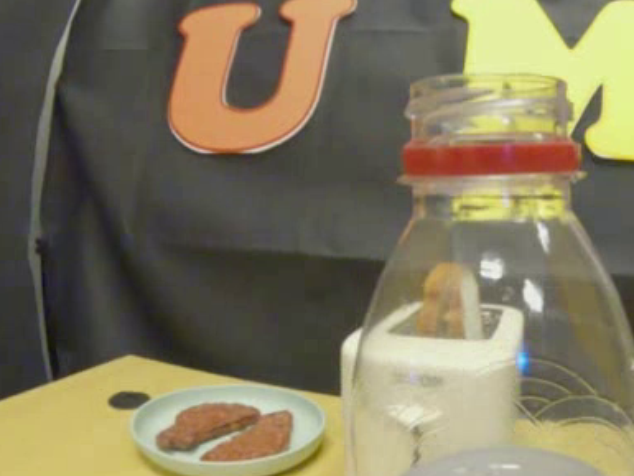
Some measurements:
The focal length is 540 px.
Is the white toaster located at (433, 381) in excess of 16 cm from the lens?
no
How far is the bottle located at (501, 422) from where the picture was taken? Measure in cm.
8 cm
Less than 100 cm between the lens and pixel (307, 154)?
yes
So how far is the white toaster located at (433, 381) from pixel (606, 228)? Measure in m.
0.62 m
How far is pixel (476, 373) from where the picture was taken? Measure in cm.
8 cm
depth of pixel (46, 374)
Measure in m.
0.93 m
